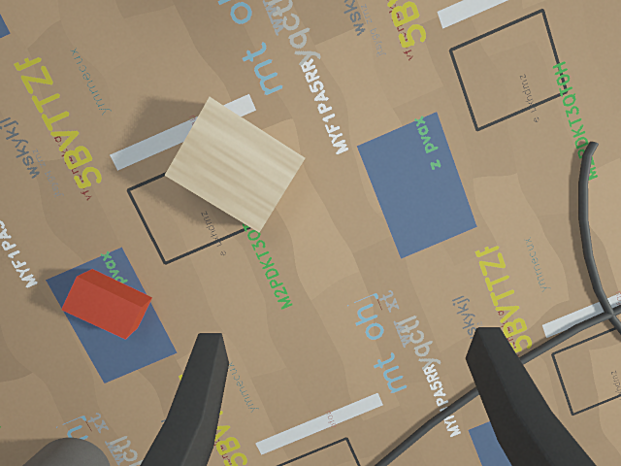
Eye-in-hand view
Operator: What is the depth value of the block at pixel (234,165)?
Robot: It's about 0.213 m away.
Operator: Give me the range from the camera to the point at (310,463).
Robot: Depth: 0.273 m.
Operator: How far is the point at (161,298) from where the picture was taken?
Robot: Roughly 0.250 m from the viewpoint.
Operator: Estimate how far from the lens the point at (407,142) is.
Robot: The depth is 0.240 m.
